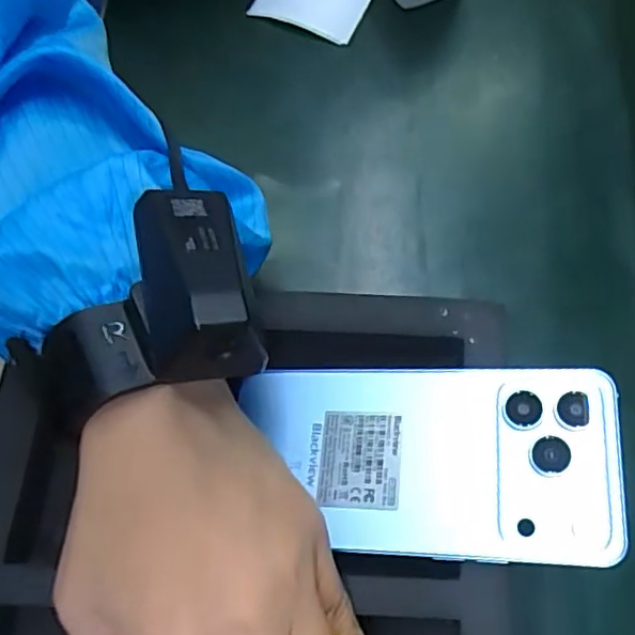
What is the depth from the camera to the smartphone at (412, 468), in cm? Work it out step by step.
Edge pixels: (244, 411), (619, 413)
Actual span across the line of sight: about 15.5 cm
Span in pixels = sqrt((619 - 244)^2 + (413 - 411)^2) = 375 px
Focal length: about 610 px
Distance from the camera = focal length * actual span / span in pixels = 610 * 15.5 / 375 = 25.2 cm
